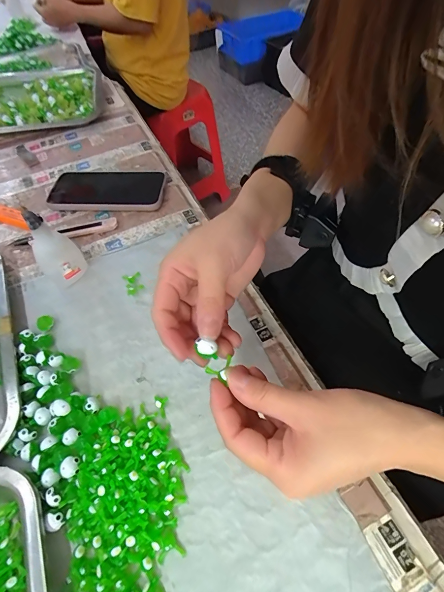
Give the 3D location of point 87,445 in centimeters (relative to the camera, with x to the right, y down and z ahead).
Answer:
(-10.9, 12.1, 25.7)

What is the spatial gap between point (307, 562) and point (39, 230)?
0.357 m

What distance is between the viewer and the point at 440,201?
0.539 ft

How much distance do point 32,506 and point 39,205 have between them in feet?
1.257

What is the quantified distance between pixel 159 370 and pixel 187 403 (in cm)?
4.4

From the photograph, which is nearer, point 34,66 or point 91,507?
point 91,507

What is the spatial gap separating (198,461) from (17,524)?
141 mm

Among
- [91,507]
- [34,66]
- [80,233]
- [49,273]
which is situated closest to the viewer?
[91,507]

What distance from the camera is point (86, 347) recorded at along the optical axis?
1.069ft

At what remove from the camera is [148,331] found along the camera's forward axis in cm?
33.0

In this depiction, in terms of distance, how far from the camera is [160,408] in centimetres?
28.0

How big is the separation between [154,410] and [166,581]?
0.117 m

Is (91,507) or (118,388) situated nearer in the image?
(91,507)

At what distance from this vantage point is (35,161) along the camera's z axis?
0.521m

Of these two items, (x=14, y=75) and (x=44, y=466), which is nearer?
(x=44, y=466)

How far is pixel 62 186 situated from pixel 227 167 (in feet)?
4.992

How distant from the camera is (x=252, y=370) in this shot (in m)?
0.225

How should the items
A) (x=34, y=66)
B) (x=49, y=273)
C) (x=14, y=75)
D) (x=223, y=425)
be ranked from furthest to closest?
(x=34, y=66), (x=14, y=75), (x=49, y=273), (x=223, y=425)

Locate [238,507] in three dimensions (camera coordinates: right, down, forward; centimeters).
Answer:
(1.3, 15.8, 23.8)

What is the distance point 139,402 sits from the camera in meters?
0.289

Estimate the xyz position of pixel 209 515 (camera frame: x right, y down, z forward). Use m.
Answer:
(-0.009, 0.163, 0.236)

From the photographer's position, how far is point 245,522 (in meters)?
0.233

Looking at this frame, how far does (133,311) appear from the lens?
346 mm
